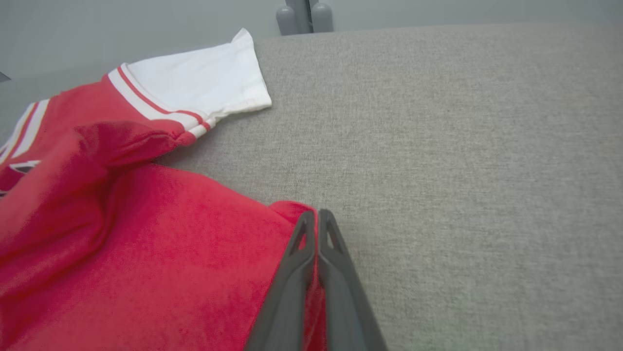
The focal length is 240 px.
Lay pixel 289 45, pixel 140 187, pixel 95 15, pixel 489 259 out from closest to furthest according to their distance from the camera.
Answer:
pixel 489 259
pixel 140 187
pixel 289 45
pixel 95 15

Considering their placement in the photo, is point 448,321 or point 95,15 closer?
point 448,321

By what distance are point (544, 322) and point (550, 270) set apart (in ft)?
0.073

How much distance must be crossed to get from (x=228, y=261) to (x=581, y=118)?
0.209 m

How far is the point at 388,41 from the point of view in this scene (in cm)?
19.3

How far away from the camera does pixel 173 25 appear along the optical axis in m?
0.516

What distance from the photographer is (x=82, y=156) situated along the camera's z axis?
11.1 cm

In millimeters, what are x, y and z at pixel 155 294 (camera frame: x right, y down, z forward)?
(-71, 45, 109)

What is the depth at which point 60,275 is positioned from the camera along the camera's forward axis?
0.116 meters

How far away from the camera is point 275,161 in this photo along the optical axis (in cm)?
14.4

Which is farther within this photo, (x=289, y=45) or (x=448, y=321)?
(x=289, y=45)

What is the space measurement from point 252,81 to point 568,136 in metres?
0.200

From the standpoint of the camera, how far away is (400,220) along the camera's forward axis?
0.117 metres

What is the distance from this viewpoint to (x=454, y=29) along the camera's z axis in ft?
0.633

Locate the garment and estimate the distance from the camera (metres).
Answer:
(146, 244), 0.121 metres

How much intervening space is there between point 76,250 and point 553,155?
0.816 feet

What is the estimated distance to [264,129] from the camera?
0.157 m

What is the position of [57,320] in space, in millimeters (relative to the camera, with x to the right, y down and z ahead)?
(-119, 59, 107)
